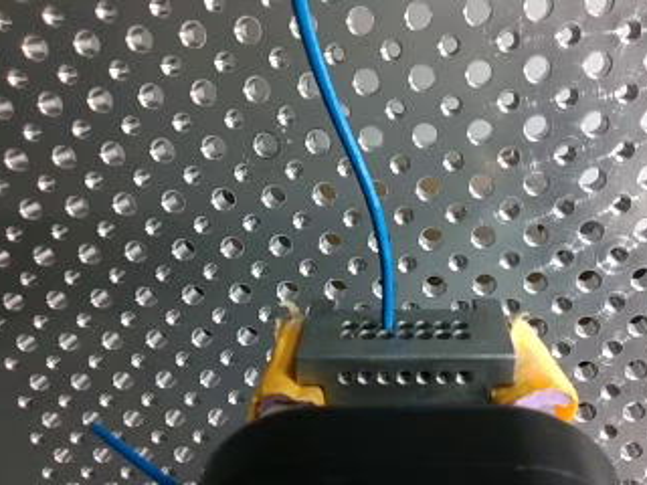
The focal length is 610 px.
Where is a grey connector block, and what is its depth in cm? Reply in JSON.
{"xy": [431, 362], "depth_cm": 11.3}
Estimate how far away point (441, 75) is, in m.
0.215
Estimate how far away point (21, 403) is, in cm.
28.2
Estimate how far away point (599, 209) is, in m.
0.228
